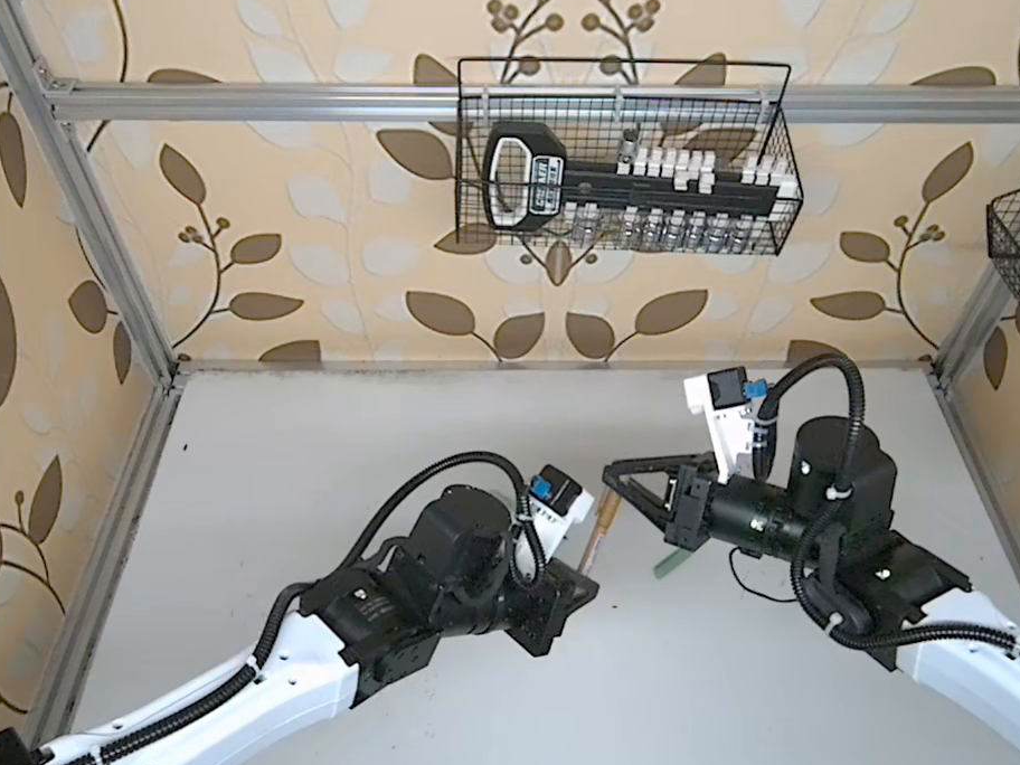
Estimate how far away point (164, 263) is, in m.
1.136
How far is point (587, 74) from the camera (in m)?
0.921
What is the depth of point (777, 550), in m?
0.643
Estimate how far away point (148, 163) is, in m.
1.014
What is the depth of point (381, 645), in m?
0.543
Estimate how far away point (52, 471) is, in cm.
99.0
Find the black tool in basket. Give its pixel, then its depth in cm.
(529, 186), 85.4 cm
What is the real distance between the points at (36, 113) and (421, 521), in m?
0.731
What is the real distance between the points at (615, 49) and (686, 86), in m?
0.095
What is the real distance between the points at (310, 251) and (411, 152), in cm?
20.8
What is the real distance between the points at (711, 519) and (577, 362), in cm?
62.2
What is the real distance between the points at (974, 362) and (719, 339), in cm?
37.2
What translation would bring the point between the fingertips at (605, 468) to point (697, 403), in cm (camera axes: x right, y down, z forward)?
6.6, -5.4, -6.7
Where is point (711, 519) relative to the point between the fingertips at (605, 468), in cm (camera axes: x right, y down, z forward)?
7.7, 4.0, -6.8
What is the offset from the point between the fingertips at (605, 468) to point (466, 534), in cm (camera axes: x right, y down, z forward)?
-11.6, 4.3, -15.4
